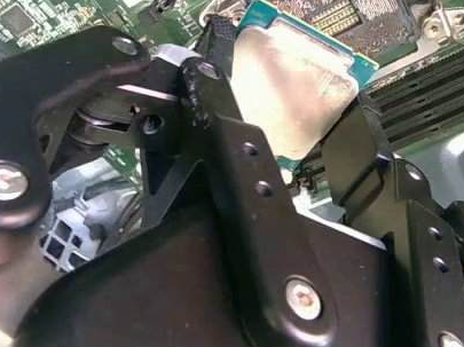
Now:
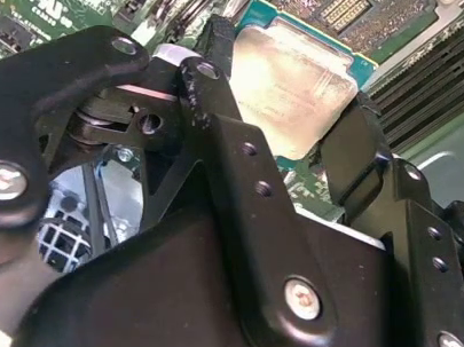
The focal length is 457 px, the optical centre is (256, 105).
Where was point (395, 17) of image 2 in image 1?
[380, 39]
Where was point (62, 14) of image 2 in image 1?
out of view
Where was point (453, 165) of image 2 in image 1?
hidden
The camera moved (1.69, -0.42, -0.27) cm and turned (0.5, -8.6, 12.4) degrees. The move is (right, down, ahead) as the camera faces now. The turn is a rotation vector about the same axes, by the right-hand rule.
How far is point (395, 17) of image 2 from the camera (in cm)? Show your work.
Match in image 1: (380, 39)
Lens distortion: small
With the camera's turn undone = (380, 39) rotated by (-0.5, 8.6, -12.4) degrees = (439, 6)
Parallax in x = 439 − 395 = 44 px
Pixels from centre = 439 − 256 = 183 px
Depth = (focal length × move right − pixels from centre × move ahead) / parallax = (457 × 1.69 − 183 × (-0.27)) / 44 = (772.33 − (-49.41)) / 44 = 821.74 / 44 = 18.7 cm
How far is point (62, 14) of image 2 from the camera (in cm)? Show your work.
Match in image 1: out of view, so can't triangulate
Estimated depth ≈ 19.8 cm
